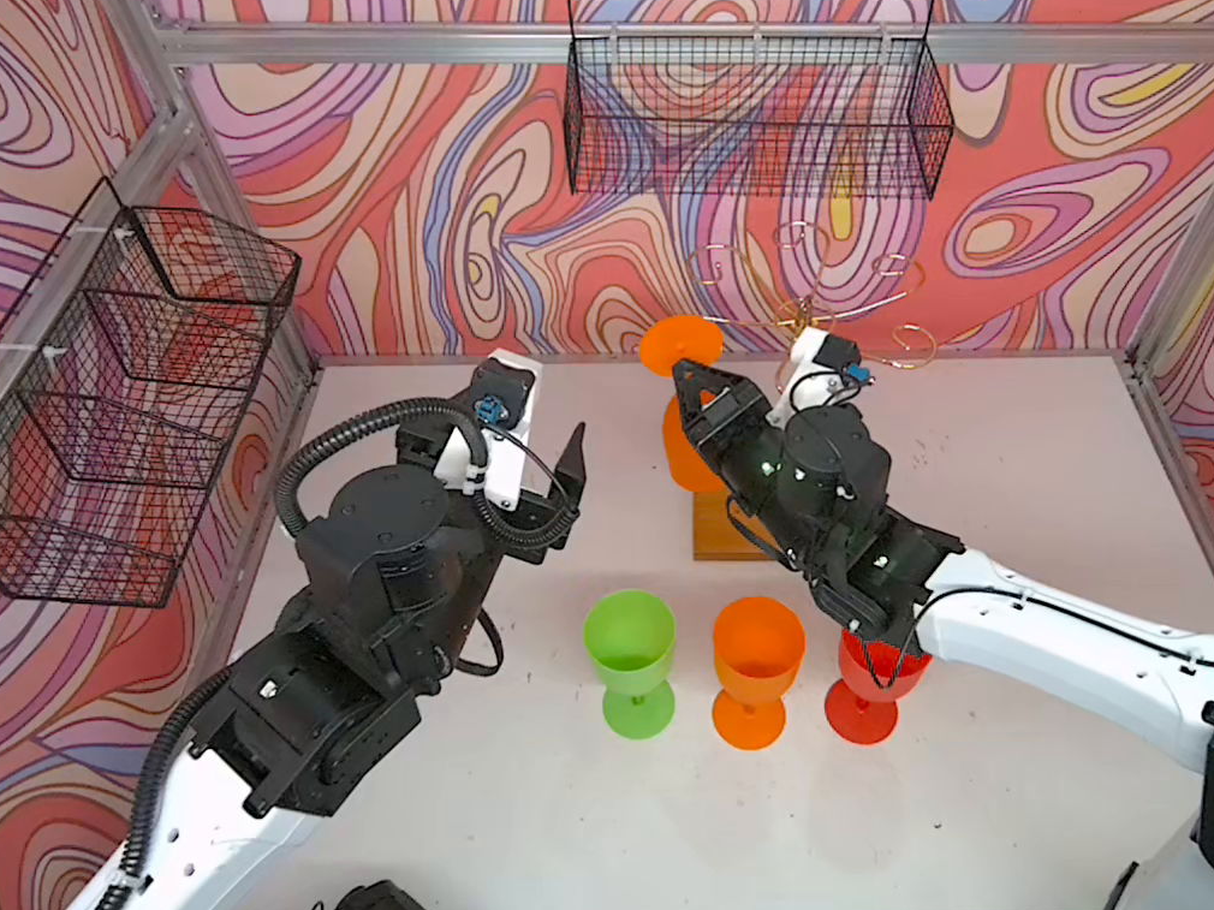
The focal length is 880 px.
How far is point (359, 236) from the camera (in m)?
1.12
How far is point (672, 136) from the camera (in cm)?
104.8
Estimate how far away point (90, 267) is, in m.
0.78
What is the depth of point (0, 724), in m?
0.72
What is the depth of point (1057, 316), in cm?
125.3
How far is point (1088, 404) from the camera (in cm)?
122.6
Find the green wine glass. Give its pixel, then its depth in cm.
(634, 636), 83.8 cm
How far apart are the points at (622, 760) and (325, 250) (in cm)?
74.0
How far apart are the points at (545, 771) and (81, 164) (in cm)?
73.3
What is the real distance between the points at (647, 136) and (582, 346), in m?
0.33
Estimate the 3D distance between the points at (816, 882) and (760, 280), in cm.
73.6
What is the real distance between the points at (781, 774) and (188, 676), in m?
0.66
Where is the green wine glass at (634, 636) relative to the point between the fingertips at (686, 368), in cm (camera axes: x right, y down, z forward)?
-5.0, 24.7, 9.0
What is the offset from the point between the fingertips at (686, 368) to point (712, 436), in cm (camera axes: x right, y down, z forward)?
1.9, 5.9, -9.1
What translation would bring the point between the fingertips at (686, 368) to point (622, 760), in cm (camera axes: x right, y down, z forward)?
-6.5, 38.1, 13.5
